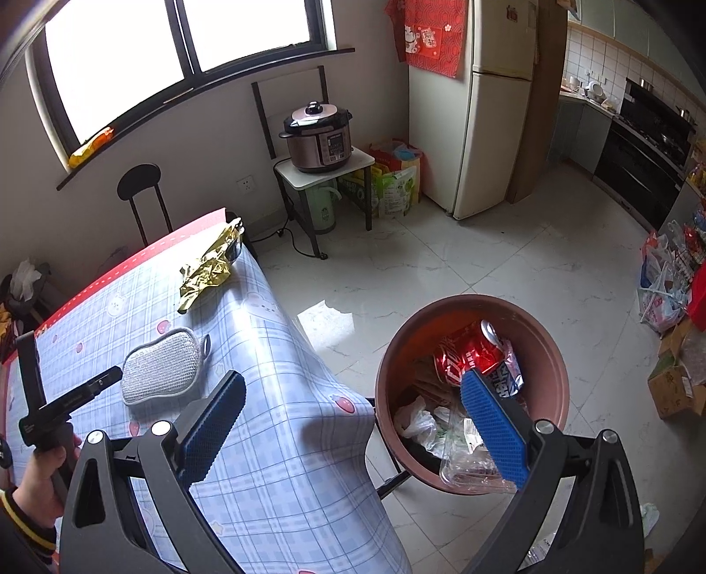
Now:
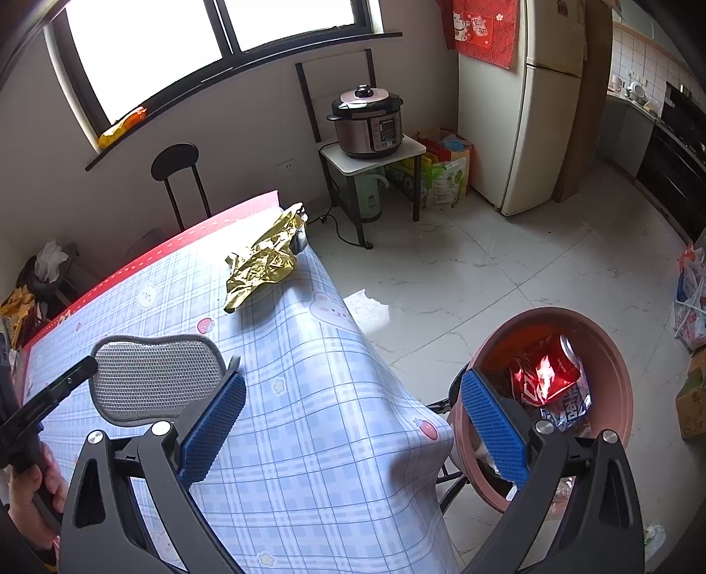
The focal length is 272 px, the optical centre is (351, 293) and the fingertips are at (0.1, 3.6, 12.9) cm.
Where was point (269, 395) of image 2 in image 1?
[213, 379]
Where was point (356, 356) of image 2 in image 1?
[278, 341]
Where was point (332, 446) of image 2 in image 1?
[257, 414]
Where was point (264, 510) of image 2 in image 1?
[211, 479]
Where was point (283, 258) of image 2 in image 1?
[222, 265]
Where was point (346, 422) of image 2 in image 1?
[266, 392]
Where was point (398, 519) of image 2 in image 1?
[311, 476]
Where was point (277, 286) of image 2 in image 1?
[219, 289]
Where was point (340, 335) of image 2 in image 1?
[267, 325]
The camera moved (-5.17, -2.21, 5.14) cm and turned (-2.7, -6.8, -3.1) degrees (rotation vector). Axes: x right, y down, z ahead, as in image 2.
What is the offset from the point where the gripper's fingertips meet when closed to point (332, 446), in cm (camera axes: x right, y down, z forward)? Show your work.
Same point in image 1: (257, 414)
Lens distortion: large, but it mostly cancels out here
With the camera's turn undone = (257, 414) rotated by (2.7, 6.8, 3.1) degrees = (288, 391)
Disparity in y = 391 - 446 = -55 px
Pixels from centre = 391 - 293 = 98 px
Depth = (focal length × move down - pixels from centre × move ahead) / disparity = (272 × (-2.21) - 98 × 5.14) / (-55) = (-601.12 - 503.72) / (-55) = -1104.84 / (-55) = 20.1 cm
Right of the camera ≈ -1.5 cm
Down from the camera ≈ 12.7 cm
From the fingertips = (right, down, depth) - fingertips = (-1.5, 12.7, 20.1) - (0.1, 3.6, 12.9) = (-1.6, 9.1, 7.2) cm
If I closed now, would that point be between the fingertips? no
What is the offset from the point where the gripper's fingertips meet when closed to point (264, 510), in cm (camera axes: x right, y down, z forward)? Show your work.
Same point in image 1: (211, 479)
Lens distortion: too large to triangulate
Estimated depth ≈ 18.6 cm
Right of the camera ≈ -8.3 cm
Down from the camera ≈ 20.4 cm
From the fingertips = (right, down, depth) - fingertips = (-8.3, 20.4, 18.6) - (0.1, 3.6, 12.9) = (-8.4, 16.8, 5.7) cm
If I closed now, would that point be between the fingertips? no
